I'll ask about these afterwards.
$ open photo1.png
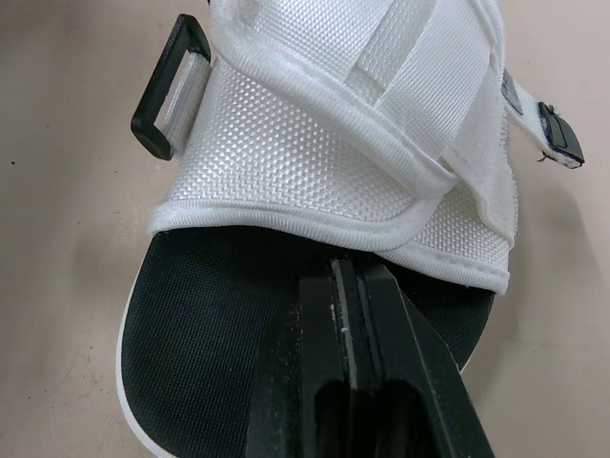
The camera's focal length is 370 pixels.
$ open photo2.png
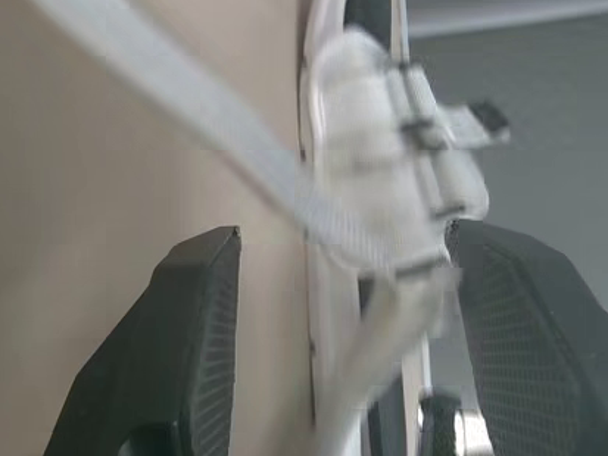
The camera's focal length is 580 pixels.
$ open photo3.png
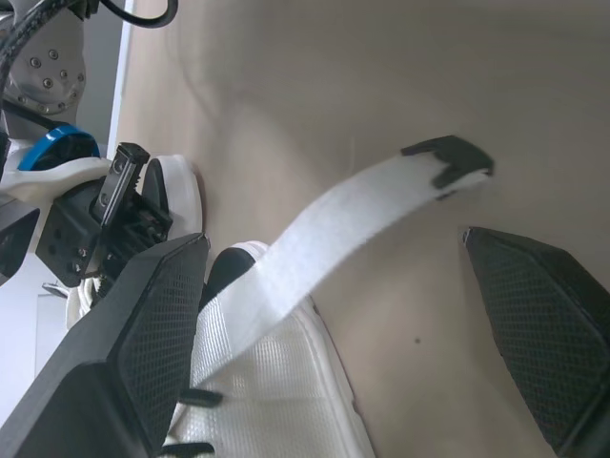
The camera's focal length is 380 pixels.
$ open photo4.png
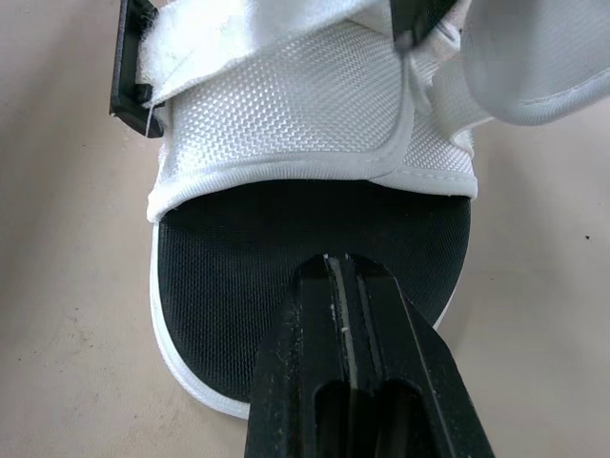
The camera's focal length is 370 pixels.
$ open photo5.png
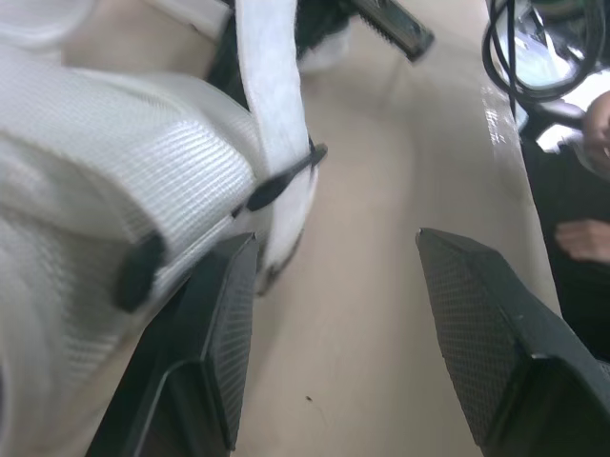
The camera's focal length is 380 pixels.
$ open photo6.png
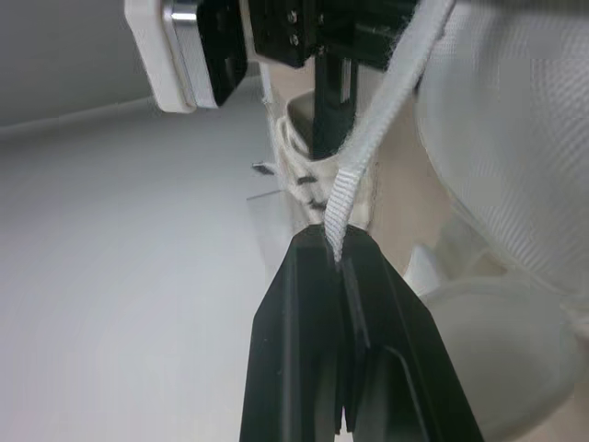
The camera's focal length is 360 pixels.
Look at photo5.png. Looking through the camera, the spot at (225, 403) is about 65 millimeters away.
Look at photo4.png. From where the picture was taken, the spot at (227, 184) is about 88 millimeters away.
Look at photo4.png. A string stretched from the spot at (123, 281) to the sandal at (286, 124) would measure 73 millimeters.
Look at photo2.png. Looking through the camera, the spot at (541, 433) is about 69 millimeters away.
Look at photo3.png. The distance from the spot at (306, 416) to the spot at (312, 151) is 94 millimeters.
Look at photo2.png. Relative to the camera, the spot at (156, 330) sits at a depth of 71 millimeters.
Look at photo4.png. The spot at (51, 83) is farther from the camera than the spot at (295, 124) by 53 millimeters.
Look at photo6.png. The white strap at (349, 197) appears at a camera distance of 78 millimeters.
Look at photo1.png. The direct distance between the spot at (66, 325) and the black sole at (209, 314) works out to 67 millimeters.
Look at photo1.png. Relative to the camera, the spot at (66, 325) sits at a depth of 125 millimeters.
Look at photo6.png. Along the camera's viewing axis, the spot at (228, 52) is 151 millimeters out.
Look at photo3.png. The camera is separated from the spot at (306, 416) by 117 millimeters.
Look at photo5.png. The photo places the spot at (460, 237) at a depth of 92 millimeters.
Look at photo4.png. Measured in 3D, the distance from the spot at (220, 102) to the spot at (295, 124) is 19 millimeters.
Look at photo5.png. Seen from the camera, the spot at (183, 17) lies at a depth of 208 millimeters.
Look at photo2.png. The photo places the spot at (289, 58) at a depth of 280 millimeters.
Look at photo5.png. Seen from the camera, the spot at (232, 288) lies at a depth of 71 millimeters.
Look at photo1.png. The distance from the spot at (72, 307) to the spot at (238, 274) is 73 millimeters.
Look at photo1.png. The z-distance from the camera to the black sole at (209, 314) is 92 millimeters.
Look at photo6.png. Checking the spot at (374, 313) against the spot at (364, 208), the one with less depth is the spot at (374, 313).
